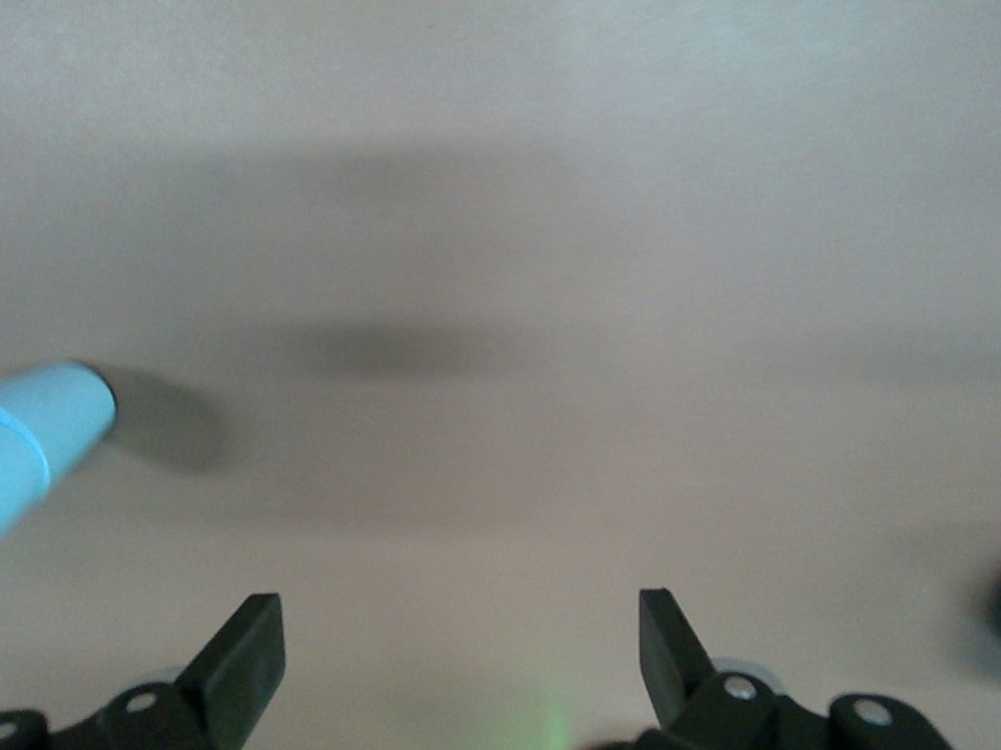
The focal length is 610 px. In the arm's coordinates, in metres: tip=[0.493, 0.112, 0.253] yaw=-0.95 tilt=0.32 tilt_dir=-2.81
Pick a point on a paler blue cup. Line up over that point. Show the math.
Paler blue cup: at (57, 407)
Spot straight below the gripper: (520, 308)
Error right in the image: about -0.302 m
Error up in the image: about -0.057 m
Image right, in the arm's axes = (cos(yaw), sin(yaw)) = (cos(-0.95), sin(-0.95)) = (0.582, -0.813)
Image up, in the arm's axes = (-sin(yaw), cos(yaw)) = (0.813, 0.582)
Move = error right * image right + error up * image up = -0.302 * (0.582, -0.813) + (-0.057) * (0.813, 0.582) = (-0.222, 0.212) m
Goal = tip + move = (0.493, 0.112) + (-0.222, 0.212) = (0.271, 0.324) m
Length of the move = sqrt((-0.222)^2 + 0.212^2) = 0.307 m
Lined up before moving (within 0.02 m)? 0.307 >= 0.02, so no
